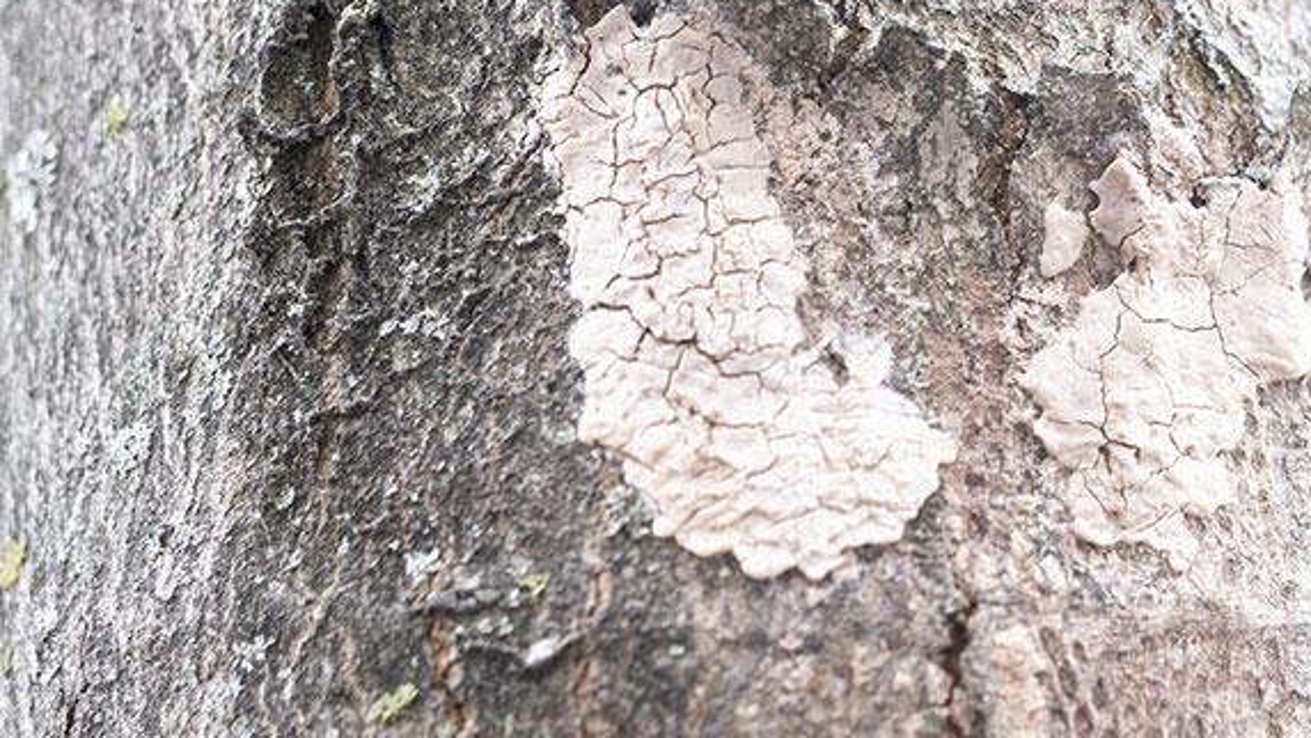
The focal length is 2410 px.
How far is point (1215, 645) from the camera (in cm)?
36.1
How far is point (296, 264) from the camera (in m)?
0.377
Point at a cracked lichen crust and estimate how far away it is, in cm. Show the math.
Location: (716, 317)
Edges: (592, 28), (826, 574)
Size in the image = √((826 − 592)² + (574 − 28)²) = 594 px
True size ≈ 8.8 cm
Distance from the camera = focal length × true size ÷ size in the image = 2410 × 8.8 ÷ 594 = 35.7 cm
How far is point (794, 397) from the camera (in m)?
0.352
